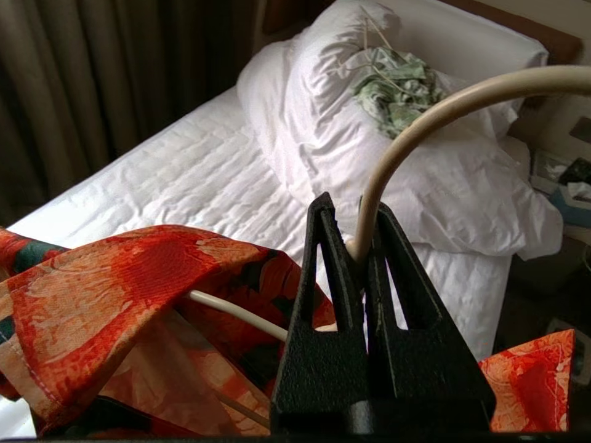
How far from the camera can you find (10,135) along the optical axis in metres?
1.678

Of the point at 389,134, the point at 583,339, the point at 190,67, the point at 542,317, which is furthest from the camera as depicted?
the point at 190,67

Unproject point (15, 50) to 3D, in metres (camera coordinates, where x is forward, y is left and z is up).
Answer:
(1.432, 0.970, 0.592)

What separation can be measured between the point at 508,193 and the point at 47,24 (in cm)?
169.5

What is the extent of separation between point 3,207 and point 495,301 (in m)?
1.939

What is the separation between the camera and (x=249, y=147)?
1.337 metres

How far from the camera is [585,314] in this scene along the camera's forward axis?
148.6 centimetres

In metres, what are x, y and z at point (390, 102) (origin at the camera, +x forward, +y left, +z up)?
(1.022, -0.248, 0.310)

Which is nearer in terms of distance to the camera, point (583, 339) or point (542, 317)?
point (583, 339)

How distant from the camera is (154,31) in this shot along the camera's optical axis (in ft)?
6.008

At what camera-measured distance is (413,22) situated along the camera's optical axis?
4.545 ft

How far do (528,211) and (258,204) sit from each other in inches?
30.55

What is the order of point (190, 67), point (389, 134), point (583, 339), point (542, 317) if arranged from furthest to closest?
point (190, 67), point (542, 317), point (583, 339), point (389, 134)

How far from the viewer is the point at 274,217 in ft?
3.788

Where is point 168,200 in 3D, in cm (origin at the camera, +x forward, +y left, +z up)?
(113.6, 35.4, 5.7)

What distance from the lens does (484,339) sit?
0.979 meters

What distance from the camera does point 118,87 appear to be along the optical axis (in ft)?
5.655

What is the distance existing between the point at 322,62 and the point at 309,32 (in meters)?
0.222

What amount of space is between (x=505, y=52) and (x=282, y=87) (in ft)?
2.516

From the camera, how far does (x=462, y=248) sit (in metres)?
1.100

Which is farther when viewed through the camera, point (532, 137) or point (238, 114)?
point (532, 137)

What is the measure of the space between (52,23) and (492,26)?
62.20 inches

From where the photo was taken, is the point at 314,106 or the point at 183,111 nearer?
the point at 314,106
